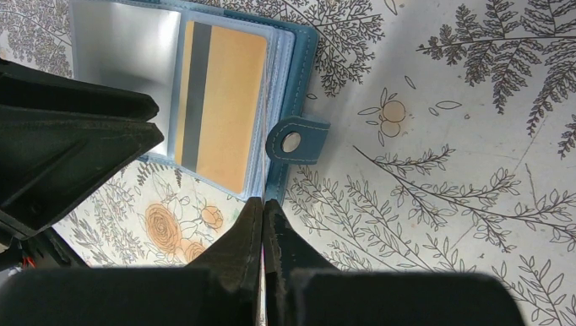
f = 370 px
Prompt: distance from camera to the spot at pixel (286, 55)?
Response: 171 millimeters or so.

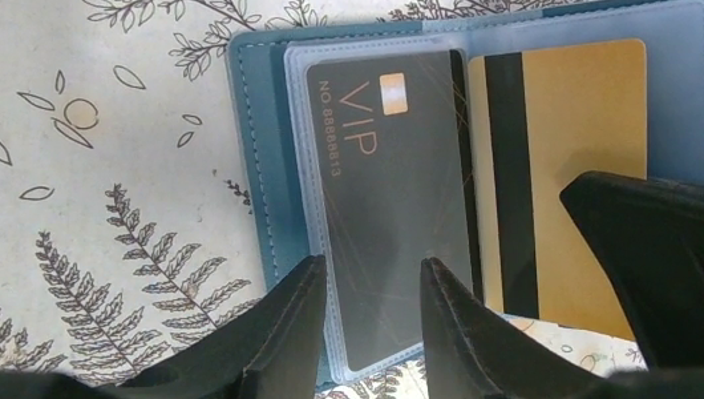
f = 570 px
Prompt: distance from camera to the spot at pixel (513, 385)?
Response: 70 millimeters or so.

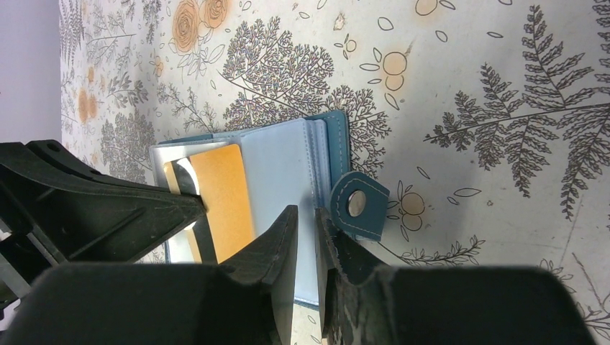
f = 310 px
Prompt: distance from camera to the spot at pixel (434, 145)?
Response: 124 millimeters or so.

